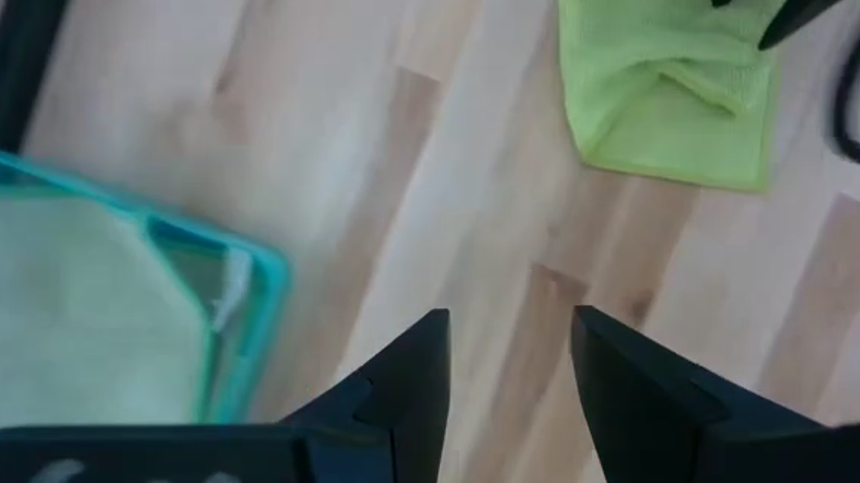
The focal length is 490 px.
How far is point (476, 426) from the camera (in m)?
0.317
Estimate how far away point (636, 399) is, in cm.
7.4
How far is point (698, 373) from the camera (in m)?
0.072
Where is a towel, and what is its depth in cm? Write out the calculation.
Position in the image: (670, 97)
Opposite edges: (562, 79), (773, 79)
Size in the image = 773 - 562 = 211 px
Real size: about 13.7 cm
Depth = focal length * real size / size in the image = 490 * 13.7 / 211 = 31.8 cm
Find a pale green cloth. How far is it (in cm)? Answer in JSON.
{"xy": [68, 307], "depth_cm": 28.5}
